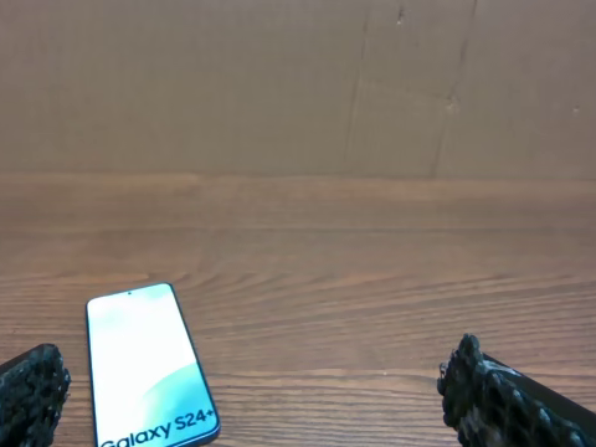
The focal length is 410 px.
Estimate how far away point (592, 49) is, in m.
0.56
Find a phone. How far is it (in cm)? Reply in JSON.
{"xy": [155, 411], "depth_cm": 25.8}
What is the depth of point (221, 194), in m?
0.55
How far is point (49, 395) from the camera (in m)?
0.09
